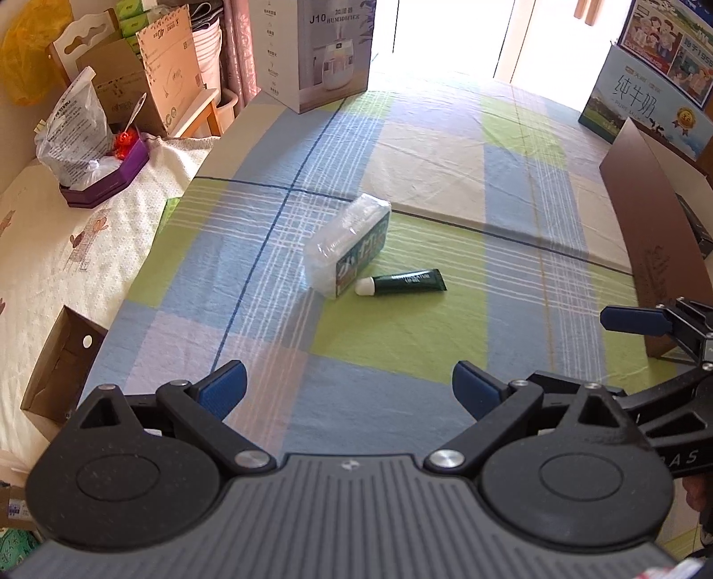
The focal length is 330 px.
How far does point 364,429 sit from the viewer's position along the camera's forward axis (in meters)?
0.226

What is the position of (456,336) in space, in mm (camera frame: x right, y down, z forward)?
(90, 44, 270)

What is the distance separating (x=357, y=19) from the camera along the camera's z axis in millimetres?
341

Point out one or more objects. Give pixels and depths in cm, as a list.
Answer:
- checked cloth (513, 201): 36.0 cm

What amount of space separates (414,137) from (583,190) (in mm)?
263

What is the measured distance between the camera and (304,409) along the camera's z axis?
0.761 feet

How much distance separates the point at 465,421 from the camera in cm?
23.1

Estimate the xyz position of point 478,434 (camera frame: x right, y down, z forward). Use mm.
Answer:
(30, 35, 68)

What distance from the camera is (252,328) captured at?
26.4cm

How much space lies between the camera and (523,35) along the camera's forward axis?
1.087m

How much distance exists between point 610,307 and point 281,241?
0.284 m

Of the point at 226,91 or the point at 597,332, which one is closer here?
the point at 597,332

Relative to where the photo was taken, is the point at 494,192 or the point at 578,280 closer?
the point at 578,280

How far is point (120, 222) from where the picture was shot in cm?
66.1

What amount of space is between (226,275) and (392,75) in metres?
0.464

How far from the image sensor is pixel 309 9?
0.292 meters

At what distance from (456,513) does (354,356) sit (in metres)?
0.213

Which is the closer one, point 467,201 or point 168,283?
point 168,283
